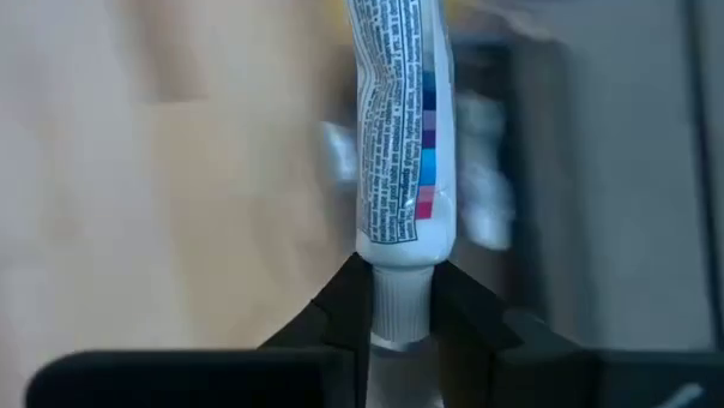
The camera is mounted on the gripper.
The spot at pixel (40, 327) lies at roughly 22.2 cm from the camera.
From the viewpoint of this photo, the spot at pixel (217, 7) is 23.3 cm away.
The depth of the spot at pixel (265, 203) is 24.7 cm.
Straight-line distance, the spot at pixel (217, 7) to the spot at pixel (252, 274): 16.4 cm.
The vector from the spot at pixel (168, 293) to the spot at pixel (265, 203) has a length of 8.0 cm.
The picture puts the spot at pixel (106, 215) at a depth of 22.7 cm.
